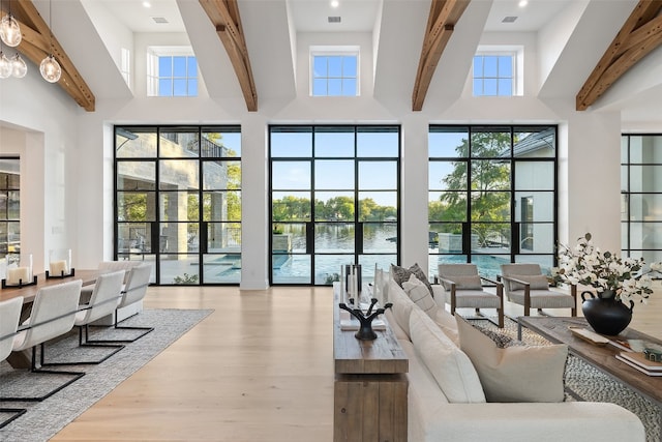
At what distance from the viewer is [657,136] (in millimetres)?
8195

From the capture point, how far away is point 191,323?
5.02 meters

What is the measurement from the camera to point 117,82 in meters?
7.05

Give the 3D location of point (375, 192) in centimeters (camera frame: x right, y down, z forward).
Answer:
(92, -59, 764)

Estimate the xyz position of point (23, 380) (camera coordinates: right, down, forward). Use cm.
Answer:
(-269, 139, 325)

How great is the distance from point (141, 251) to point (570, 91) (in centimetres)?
907

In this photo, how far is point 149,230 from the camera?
7727 millimetres

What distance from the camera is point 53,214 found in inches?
268

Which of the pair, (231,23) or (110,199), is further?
(110,199)

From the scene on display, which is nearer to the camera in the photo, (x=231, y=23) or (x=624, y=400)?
(x=624, y=400)

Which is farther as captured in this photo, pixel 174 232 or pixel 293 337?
pixel 174 232

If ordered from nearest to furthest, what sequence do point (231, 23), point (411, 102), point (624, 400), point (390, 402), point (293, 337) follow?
point (390, 402)
point (624, 400)
point (293, 337)
point (231, 23)
point (411, 102)

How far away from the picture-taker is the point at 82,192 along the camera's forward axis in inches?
291

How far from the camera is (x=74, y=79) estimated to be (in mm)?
6832

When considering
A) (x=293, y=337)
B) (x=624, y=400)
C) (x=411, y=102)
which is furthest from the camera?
(x=411, y=102)

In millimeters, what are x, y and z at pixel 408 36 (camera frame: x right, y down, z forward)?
(1280, -3057, 6184)

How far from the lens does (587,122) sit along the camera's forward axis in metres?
7.18

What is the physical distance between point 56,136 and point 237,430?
684 centimetres

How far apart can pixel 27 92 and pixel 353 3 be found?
5.66 meters

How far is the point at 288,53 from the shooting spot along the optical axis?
644 centimetres

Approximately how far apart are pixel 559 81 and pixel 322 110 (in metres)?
4.43

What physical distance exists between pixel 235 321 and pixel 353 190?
145 inches

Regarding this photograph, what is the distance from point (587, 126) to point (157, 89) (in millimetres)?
8606
